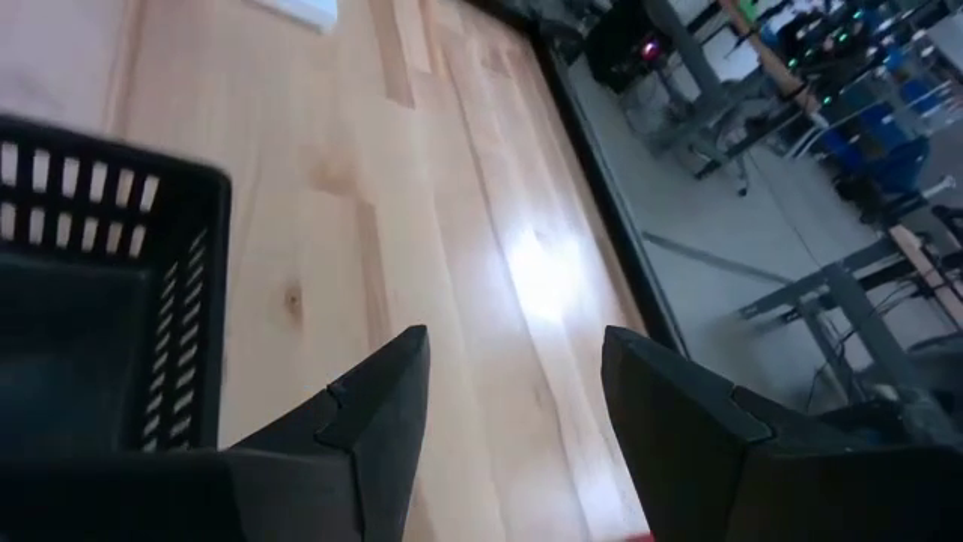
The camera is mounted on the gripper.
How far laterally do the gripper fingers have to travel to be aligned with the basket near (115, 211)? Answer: 13.2cm to the left
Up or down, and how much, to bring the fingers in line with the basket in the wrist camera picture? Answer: 1.6cm up
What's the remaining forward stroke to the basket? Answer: 6.1cm
